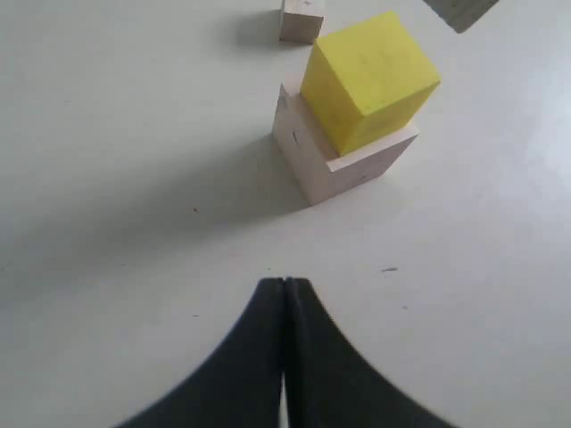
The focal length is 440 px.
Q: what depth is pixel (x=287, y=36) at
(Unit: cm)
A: Roughly 43 cm from the viewpoint.
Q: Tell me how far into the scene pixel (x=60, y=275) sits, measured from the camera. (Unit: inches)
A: 13 in.
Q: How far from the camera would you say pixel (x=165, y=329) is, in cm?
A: Estimated at 33 cm.
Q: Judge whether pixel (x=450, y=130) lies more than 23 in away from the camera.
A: no
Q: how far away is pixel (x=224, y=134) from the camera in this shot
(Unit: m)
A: 0.40 m or so.
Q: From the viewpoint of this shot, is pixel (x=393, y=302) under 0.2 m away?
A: no
